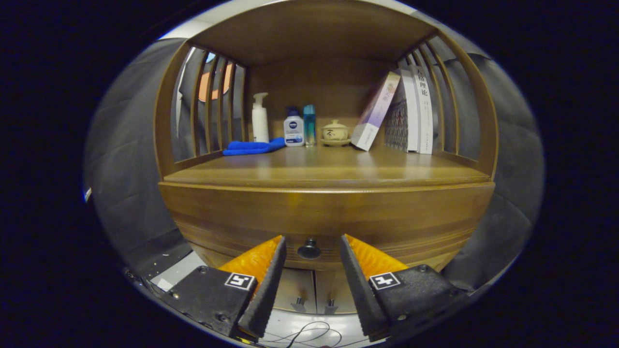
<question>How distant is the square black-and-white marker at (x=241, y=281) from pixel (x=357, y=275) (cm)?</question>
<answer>6.9 centimetres</answer>
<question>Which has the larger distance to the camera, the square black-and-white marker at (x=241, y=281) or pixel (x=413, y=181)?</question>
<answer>pixel (x=413, y=181)</answer>
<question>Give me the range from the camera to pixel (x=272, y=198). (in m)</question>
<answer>0.139 metres</answer>
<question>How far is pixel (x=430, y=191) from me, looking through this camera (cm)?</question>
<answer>12.1 centimetres</answer>
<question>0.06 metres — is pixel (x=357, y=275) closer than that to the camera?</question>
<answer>no</answer>
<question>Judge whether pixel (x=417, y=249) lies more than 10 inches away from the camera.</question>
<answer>no</answer>
